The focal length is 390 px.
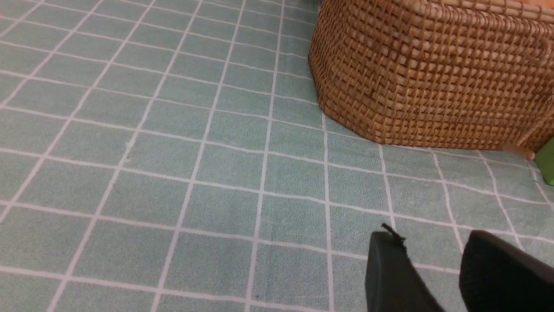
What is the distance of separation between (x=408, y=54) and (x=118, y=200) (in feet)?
0.73

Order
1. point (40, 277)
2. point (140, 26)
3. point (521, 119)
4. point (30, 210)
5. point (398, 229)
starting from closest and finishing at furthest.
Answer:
point (40, 277) < point (30, 210) < point (398, 229) < point (521, 119) < point (140, 26)

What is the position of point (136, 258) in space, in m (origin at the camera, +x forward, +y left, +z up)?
(0.220, 0.080, -0.055)

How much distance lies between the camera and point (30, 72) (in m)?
0.31

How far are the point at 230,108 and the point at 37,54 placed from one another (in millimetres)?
168

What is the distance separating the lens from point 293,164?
0.975 feet

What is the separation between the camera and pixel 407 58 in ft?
0.93

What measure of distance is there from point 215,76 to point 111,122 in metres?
0.10

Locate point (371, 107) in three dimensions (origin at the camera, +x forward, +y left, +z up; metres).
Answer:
(0.318, -0.075, 0.044)

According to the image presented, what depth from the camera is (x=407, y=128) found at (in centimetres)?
32.5

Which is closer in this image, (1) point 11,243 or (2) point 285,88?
(1) point 11,243

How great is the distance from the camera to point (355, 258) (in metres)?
0.25

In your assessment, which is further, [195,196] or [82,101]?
[82,101]

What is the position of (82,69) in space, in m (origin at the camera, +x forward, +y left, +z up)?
(0.327, 0.163, 0.076)

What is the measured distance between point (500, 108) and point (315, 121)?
0.15 metres

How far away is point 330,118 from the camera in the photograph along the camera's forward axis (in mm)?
347

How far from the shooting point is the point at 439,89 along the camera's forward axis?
0.30 meters

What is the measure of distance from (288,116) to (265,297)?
0.17 m

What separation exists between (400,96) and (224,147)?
0.464 ft

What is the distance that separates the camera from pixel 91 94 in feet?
1.01

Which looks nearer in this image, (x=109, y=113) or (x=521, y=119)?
(x=109, y=113)

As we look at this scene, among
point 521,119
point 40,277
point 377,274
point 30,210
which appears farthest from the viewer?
point 521,119

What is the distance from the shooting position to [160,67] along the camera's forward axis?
1.150 ft
